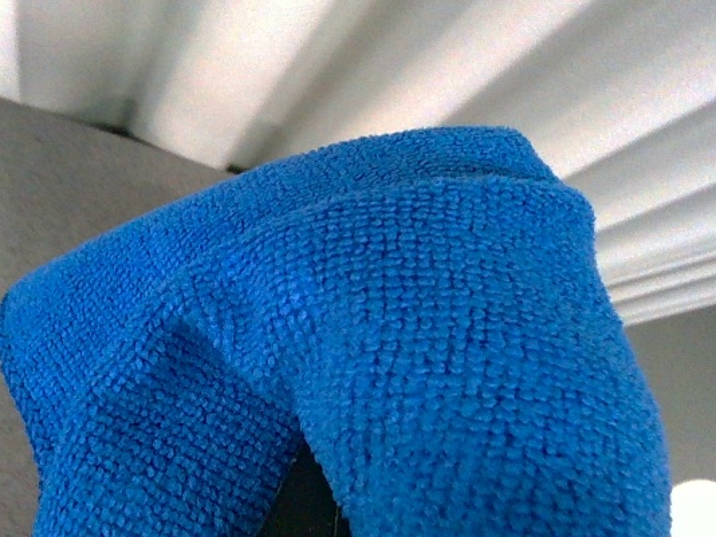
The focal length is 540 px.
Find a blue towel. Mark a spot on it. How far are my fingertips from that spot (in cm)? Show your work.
Where the fingertips would meet: at (343, 413), depth ≈ 10.0 cm
Blue towel: at (409, 367), depth ≈ 6.9 cm
Ahead = object depth - fingertip depth = 6.9 - 10.0 = -3.1 cm
Right of the fingertips ≈ 0.6 cm
Down from the fingertips ≈ -1.3 cm
Distance = √(ahead² + right² + down²) = √((-3.1)² + 0.6² + (-1.3)²) = 3.4 cm
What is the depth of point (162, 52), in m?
0.47
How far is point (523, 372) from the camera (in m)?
0.07
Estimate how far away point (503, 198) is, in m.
0.09
